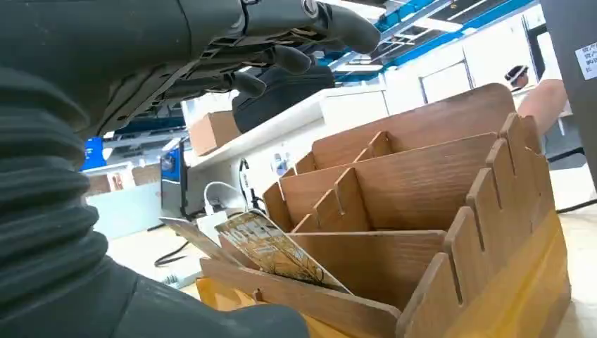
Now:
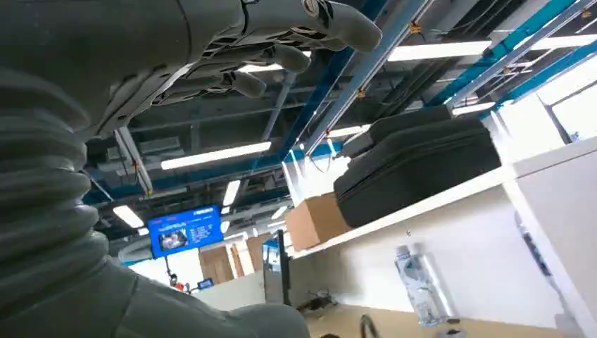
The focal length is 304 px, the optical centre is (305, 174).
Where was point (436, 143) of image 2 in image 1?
[301, 77]
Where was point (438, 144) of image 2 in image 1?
[302, 79]
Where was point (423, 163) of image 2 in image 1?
[291, 89]
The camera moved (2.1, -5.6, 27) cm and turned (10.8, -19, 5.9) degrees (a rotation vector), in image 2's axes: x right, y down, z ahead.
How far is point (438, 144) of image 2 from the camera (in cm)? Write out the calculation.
Same point in image 1: (302, 79)
Lens distortion: small
Without the rotation = (302, 79) rotated by (-10.8, 19, -5.9) degrees = (397, 132)
Parallax in x = 397 - 438 = -41 px
Pixels from centre = 397 - 305 = 92 px
Depth = (focal length · move right - pixels from centre · move ahead) / parallax = (304 · 2.1 - 92 · 27) / (-41) = (638.4 - 2484) / (-41) = -1845.6 / (-41) = 45.0 cm
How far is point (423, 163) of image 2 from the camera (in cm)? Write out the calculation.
Same point in image 1: (291, 89)
Lens distortion: small
Without the rotation = (291, 89) rotated by (-10.8, 19, -5.9) degrees = (387, 143)
Parallax in x = 387 - 423 = -36 px
Pixels from centre = 387 - 305 = 82 px
Depth = (focal length · move right - pixels from centre · move ahead) / parallax = (304 · 2.1 - 82 · 27) / (-36) = (638.4 - 2214) / (-36) = -1575.6 / (-36) = 43.8 cm
